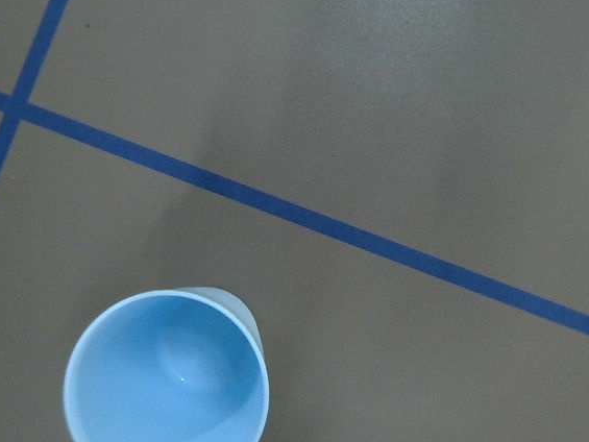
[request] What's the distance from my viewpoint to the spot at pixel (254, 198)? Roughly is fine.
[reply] 26 cm
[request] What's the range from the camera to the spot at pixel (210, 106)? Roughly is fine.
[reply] 26 cm
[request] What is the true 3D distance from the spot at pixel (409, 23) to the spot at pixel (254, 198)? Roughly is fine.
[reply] 13 cm
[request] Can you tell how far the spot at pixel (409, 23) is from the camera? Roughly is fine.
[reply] 26 cm
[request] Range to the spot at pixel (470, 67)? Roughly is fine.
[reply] 26 cm
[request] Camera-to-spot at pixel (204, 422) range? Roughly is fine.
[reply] 23 cm
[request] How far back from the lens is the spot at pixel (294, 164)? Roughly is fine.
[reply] 26 cm
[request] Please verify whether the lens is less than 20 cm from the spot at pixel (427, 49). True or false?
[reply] False
